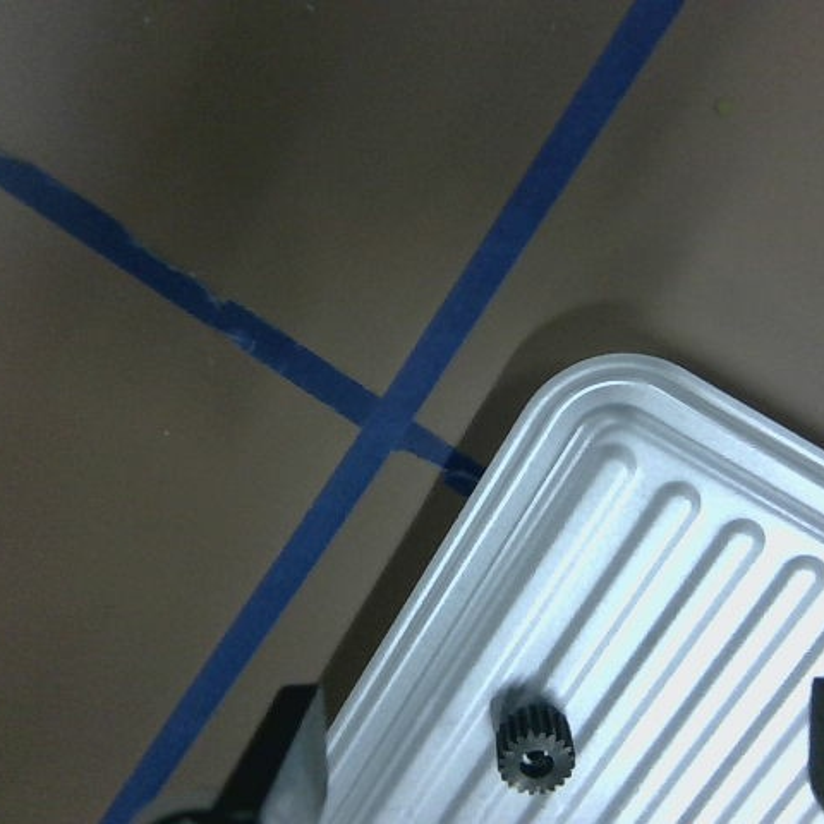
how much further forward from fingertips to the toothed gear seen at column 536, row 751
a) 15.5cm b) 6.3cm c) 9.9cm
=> b
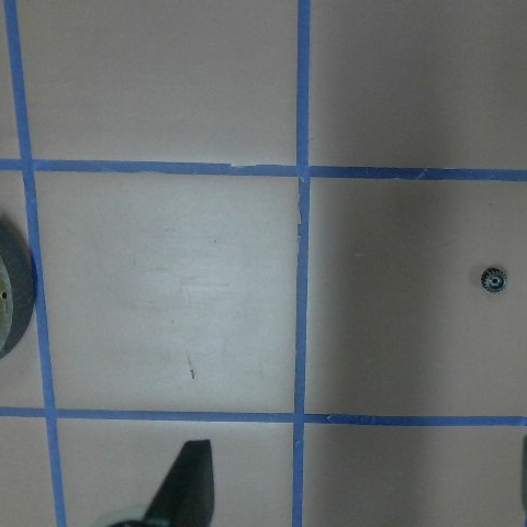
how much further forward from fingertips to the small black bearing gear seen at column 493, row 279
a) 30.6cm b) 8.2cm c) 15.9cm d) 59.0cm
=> a
